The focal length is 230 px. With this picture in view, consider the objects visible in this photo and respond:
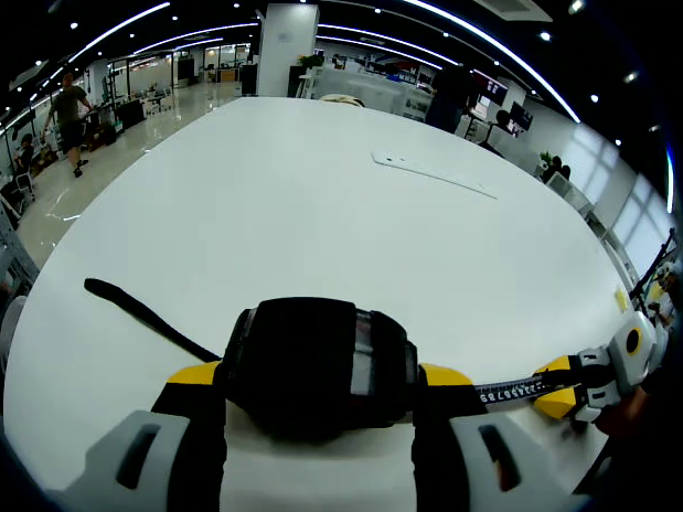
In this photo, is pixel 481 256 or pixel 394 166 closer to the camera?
pixel 481 256

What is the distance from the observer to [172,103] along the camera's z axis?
2.953m

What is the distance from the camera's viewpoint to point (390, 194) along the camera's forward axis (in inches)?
12.15

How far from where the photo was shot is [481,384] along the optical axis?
14.4cm

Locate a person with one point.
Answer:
(68, 107)

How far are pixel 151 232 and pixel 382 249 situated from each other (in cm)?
24.3

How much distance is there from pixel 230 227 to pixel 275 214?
0.163 ft

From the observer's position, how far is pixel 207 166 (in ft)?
0.942

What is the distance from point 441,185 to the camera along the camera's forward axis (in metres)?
0.381

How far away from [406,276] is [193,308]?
0.602ft

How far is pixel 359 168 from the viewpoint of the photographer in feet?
1.153

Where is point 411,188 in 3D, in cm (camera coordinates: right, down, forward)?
(10.8, -10.5, 34.1)

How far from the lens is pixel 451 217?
1.006 ft

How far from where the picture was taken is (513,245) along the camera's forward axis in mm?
304

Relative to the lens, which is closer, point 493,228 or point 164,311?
point 164,311

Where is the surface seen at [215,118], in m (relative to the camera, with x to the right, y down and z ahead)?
(-0.327, -0.368, 0.471)

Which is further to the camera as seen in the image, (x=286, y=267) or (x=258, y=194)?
(x=258, y=194)

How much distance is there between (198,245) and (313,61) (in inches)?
135.72
